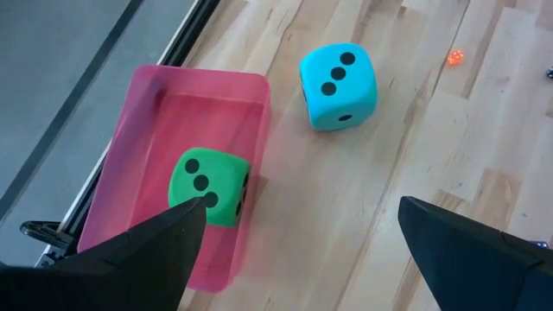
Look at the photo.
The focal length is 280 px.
**Question:** In three-dimensional space, how far apart are the pink tray at (148, 104) and the spot at (206, 66)?
1. 17.4 cm 2. 10.6 cm
**Answer:** 2

**Question:** In three-dimensional space, how far apart are the spot at (459, 36) and the spot at (486, 141)?
1. 10.1 cm 2. 15.5 cm
**Answer:** 2

**Question:** In three-dimensional space, how far apart are the spot at (472, 265) and the spot at (230, 159)?
1. 107.0 cm 2. 41.7 cm 3. 26.0 cm 4. 66.8 cm
**Answer:** 3

**Question:** In three-dimensional space, how far apart are the spot at (198, 122) and the spot at (473, 22)?
1. 89.6 cm 2. 42.0 cm
**Answer:** 2

**Question:** Compute the depth of the pink tray at (148, 104) in camera coordinates.
1. 21.0 cm 2. 39.8 cm
**Answer:** 2

**Question:** Estimate depth: the spot at (230, 159).
1. 30.9 cm 2. 22.0 cm
**Answer:** 1

